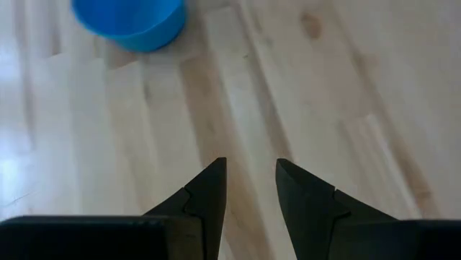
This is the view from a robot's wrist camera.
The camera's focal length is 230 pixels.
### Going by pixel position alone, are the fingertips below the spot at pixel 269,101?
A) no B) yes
B) yes

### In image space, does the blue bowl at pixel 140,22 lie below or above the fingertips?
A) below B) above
B) above

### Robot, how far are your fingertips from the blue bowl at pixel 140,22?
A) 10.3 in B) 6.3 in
A) 10.3 in

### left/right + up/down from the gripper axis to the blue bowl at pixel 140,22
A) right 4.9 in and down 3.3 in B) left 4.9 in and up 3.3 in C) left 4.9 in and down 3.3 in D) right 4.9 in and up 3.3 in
B) left 4.9 in and up 3.3 in

